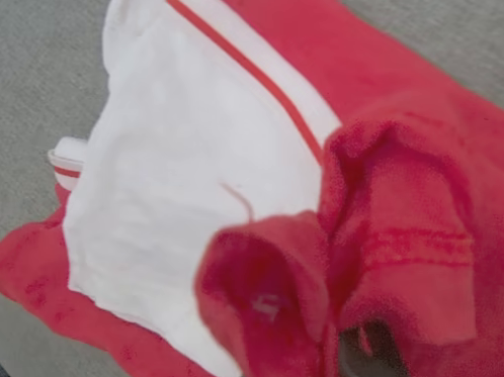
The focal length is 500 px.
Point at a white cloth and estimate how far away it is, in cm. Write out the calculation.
Position in the image: (198, 157)
Opposite edges: (150, 328), (237, 17)
Size in pixels = √((237 - 150)² + (328 - 17)²) = 323 px
Real size ≈ 12.4 cm
Depth = focal length × real size / size in pixels = 500 × 12.4 / 323 = 19.2 cm
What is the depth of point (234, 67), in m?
0.18
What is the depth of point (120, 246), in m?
0.19
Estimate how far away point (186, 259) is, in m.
0.19
